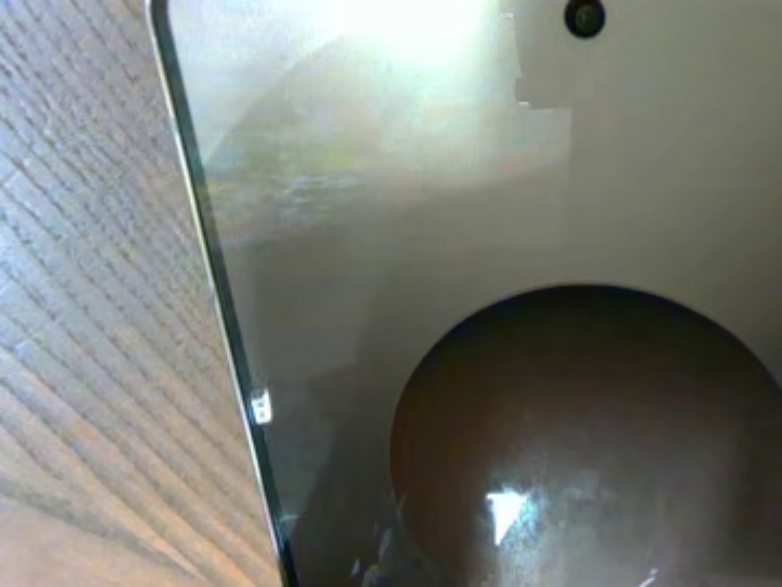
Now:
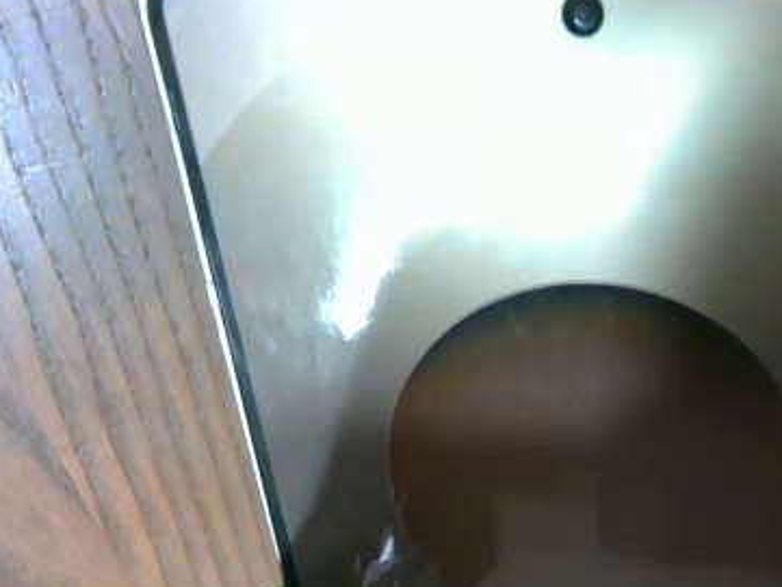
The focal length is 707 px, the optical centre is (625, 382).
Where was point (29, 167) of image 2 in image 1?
[18, 344]
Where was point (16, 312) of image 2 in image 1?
[65, 455]
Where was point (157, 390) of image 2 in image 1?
[203, 473]
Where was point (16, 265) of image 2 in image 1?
[46, 420]
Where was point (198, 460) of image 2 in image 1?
[260, 511]
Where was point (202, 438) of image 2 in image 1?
[256, 495]
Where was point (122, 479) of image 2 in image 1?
[207, 544]
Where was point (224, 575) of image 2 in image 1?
hidden
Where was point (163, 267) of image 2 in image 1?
[164, 381]
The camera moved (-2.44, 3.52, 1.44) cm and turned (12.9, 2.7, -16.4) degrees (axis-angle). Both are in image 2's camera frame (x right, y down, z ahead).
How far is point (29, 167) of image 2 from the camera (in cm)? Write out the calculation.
Same point in image 1: (18, 344)
Lens distortion: too large to triangulate
Depth by eye ≈ 16.4 cm
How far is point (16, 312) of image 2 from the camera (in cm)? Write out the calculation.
Same point in image 1: (65, 455)
Lens distortion: too large to triangulate
Depth by eye ≈ 18.0 cm
